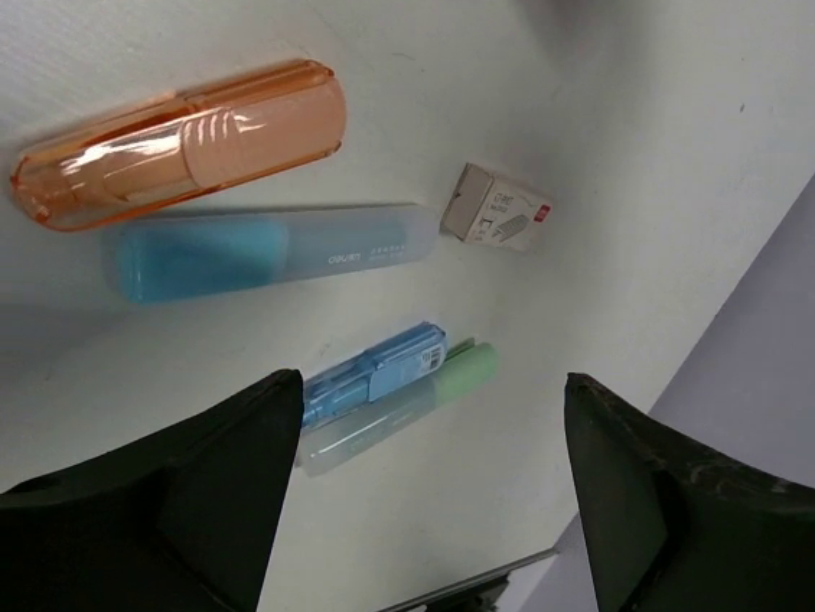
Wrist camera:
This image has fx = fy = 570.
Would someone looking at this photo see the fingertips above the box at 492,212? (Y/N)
N

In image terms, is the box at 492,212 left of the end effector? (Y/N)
N

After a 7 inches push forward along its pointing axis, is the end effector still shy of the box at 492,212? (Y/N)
N

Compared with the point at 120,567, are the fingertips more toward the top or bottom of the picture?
top

